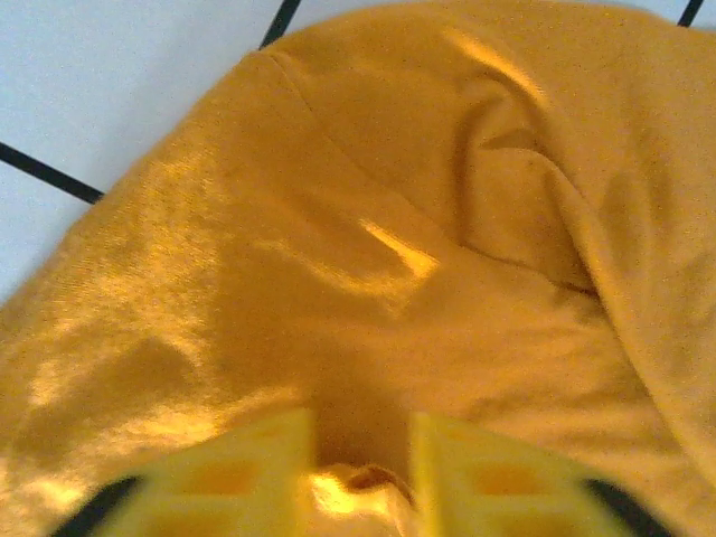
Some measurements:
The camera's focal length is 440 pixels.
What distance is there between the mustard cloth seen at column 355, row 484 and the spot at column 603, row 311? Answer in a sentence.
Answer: I'd say 9 cm.
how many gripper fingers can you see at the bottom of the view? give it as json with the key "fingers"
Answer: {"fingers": 2}
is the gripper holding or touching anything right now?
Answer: its fingers are open and right over the shiny golden fabric, but it's not clear if they're touching it.
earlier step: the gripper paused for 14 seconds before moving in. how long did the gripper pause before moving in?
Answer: it paused for 14 seconds.
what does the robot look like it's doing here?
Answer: it seems to be handling a piece of fabric laid on a tiled surface, maybe to grab or fold it.
